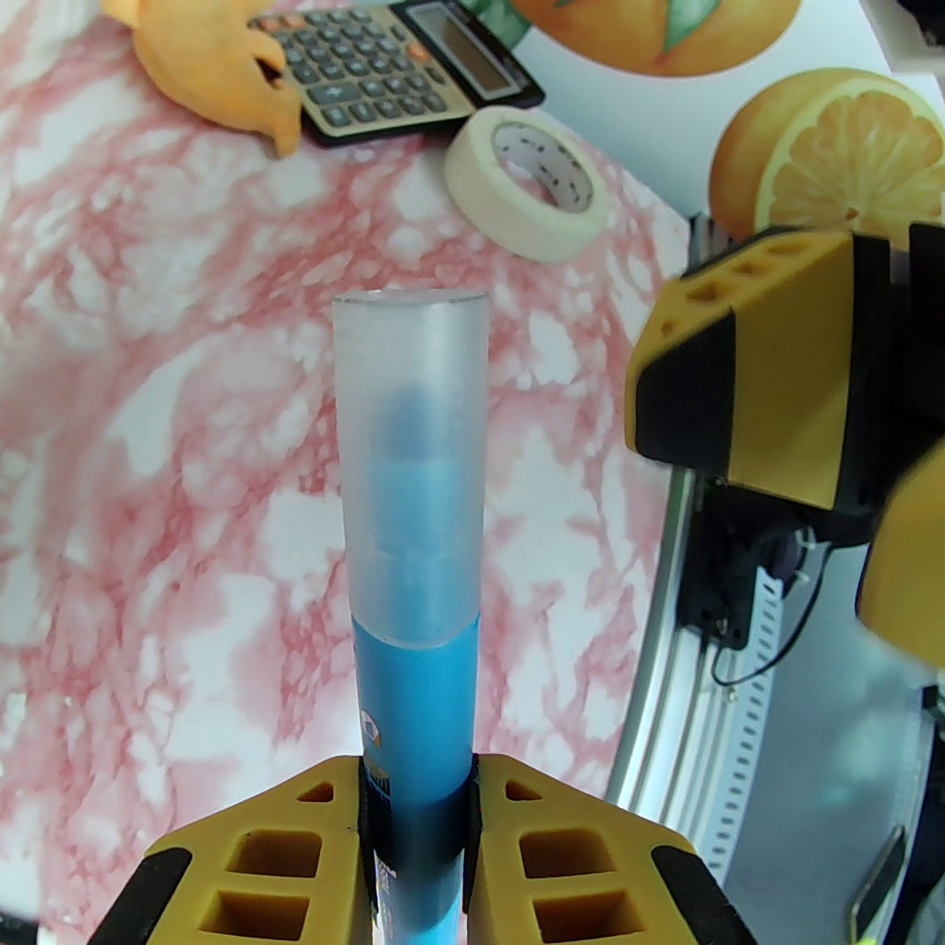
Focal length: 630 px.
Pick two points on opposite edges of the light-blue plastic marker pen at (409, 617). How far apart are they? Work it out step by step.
Real size ≈ 1.3 cm
Endpoints: (353, 617), (478, 617)
Apparent size = 478 - 353 = 125 px
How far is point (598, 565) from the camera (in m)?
0.33
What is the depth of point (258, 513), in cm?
26.1
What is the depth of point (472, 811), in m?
0.07
